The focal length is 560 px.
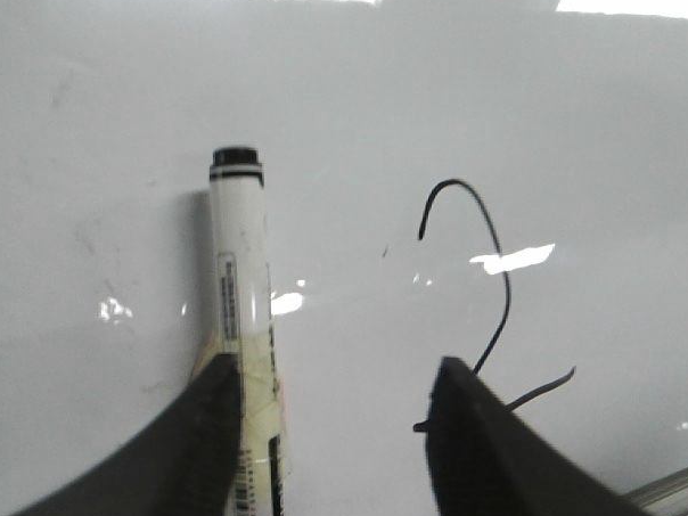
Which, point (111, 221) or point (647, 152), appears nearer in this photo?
point (111, 221)

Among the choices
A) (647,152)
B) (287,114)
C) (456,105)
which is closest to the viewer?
(287,114)

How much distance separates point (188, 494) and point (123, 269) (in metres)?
0.09

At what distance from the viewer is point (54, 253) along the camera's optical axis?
0.469 feet

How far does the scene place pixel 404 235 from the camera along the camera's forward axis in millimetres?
190

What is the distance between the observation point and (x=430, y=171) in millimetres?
195

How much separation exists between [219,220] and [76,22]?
0.06 metres

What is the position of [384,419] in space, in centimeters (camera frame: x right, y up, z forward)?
(1.3, -5.3, 18.6)

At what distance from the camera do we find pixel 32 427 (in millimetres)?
142

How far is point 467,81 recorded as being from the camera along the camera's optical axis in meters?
0.20

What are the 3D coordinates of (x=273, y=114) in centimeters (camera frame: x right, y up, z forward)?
(-2.1, 4.4, 16.9)

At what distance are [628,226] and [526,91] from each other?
2.93 inches

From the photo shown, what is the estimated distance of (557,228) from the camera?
221mm

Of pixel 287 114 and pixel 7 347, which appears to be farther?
pixel 287 114

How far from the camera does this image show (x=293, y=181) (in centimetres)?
17.2

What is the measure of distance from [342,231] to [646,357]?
15.2cm

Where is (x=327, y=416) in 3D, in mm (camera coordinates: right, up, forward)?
(-5, -49, 177)

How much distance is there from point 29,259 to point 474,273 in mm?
140

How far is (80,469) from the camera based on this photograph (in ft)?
0.48

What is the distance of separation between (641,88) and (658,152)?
1.14 inches

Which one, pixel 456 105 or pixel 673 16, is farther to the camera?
pixel 673 16

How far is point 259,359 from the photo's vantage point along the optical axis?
5.63 inches

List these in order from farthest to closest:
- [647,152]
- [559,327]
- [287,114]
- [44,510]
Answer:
1. [647,152]
2. [559,327]
3. [287,114]
4. [44,510]
